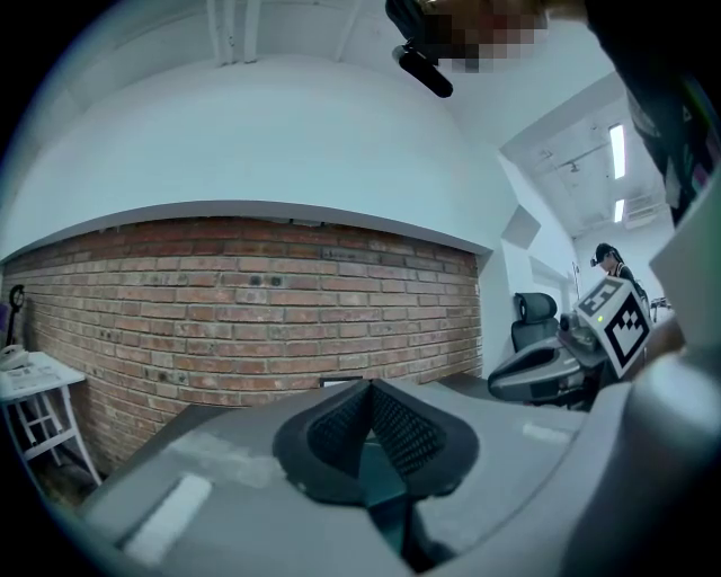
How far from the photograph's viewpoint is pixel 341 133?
555mm

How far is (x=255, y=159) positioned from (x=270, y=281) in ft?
1.39

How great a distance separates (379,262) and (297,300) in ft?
1.14

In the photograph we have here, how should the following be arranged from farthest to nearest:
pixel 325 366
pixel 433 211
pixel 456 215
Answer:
pixel 456 215 → pixel 433 211 → pixel 325 366

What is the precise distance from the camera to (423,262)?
2.513 ft

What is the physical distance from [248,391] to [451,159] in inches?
57.77

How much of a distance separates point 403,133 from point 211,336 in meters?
1.23

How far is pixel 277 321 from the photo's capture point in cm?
52.5

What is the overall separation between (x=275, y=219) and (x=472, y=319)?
3.459 feet

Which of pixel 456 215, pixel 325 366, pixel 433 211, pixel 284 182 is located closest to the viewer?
pixel 284 182

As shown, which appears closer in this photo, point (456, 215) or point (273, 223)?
point (273, 223)

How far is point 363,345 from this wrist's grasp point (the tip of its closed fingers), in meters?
0.53

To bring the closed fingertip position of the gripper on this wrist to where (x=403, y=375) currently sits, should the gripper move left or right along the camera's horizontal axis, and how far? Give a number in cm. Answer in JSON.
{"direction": "right", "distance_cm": 16.2}

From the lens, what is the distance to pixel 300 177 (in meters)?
0.47

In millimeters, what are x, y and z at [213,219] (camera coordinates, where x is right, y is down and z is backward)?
(-548, -261, -478)

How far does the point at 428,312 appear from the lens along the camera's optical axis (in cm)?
73.7

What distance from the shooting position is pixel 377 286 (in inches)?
26.28

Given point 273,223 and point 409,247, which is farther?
point 409,247

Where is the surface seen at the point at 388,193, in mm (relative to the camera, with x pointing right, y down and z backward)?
(94, -362, -581)

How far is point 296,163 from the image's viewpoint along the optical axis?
0.48 meters

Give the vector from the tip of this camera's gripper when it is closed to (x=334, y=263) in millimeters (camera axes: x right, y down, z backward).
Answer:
(-115, -154, -509)

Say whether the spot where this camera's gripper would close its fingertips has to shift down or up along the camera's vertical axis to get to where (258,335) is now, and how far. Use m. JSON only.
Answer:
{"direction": "down", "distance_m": 0.095}

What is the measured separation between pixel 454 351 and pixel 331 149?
104.2cm

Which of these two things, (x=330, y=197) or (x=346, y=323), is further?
(x=346, y=323)

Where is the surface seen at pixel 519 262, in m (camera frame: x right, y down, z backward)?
(0.948, -0.171, -0.806)

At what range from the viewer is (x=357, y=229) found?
0.67 meters

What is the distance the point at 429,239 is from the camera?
0.73 m
